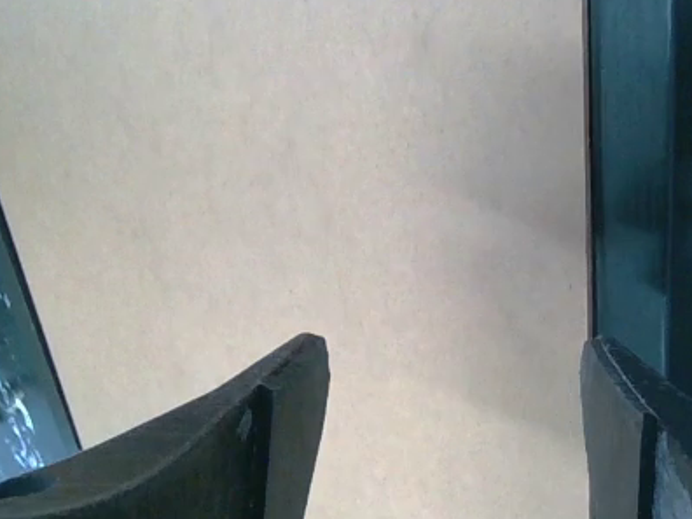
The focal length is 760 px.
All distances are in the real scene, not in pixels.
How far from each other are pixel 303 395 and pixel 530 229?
0.07m

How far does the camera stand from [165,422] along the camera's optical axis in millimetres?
103

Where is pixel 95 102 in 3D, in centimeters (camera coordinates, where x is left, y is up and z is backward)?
(8.7, 5.6, -29.0)

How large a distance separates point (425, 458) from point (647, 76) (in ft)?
0.44

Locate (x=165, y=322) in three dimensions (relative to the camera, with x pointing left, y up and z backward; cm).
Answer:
(6.9, -2.5, -31.7)

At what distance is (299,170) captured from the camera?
0.736 ft

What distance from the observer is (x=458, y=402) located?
0.701 ft

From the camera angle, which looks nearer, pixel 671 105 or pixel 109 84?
pixel 671 105

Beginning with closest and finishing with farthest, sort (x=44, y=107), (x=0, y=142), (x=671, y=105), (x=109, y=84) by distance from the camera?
(x=671, y=105), (x=109, y=84), (x=44, y=107), (x=0, y=142)

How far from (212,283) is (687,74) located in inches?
7.06

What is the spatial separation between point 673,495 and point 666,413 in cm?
2.1

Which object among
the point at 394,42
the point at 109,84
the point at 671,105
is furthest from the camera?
the point at 109,84

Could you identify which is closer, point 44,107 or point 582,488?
point 582,488

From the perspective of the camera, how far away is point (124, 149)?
28.8 centimetres

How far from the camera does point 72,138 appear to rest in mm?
312

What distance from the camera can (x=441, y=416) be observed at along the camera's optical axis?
221mm

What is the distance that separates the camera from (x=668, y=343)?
0.17m

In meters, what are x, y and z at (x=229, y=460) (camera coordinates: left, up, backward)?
(0.014, -0.025, -0.096)

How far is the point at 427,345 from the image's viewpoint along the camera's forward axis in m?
0.21

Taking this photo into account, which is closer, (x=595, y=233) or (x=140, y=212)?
(x=595, y=233)

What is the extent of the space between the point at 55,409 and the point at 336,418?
0.23 meters

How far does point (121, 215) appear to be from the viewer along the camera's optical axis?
1.007ft

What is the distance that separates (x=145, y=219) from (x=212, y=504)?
0.22 meters
